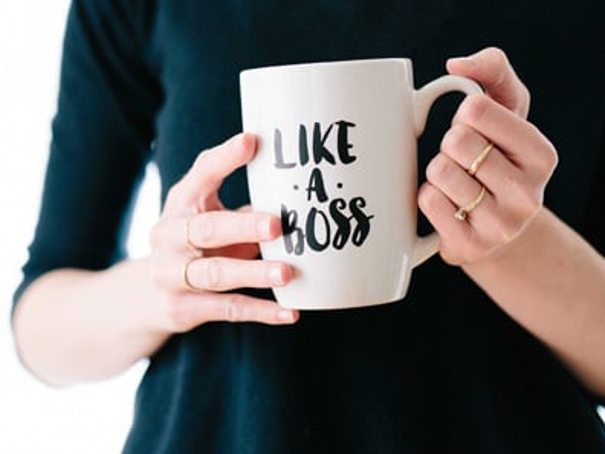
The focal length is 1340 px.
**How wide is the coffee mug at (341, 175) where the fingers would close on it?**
approximately 7.8 cm

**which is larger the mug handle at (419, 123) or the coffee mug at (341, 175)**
the coffee mug

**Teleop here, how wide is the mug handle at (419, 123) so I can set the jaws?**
approximately 3.7 cm

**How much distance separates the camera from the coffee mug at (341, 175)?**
approximately 62.6 cm

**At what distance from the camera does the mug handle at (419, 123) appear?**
approximately 64.7 cm

